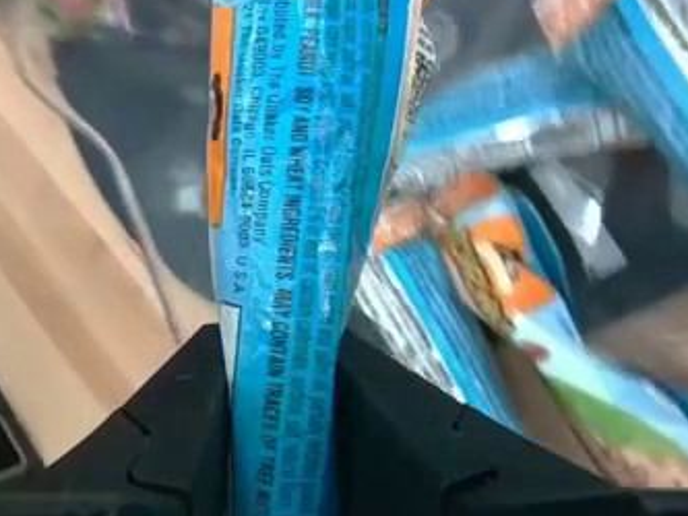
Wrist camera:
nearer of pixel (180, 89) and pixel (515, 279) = pixel (515, 279)
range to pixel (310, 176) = 79 millimeters
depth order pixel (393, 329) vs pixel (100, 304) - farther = pixel (100, 304)
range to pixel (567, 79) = 198 millimeters
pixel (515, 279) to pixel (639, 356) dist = 42 millimeters
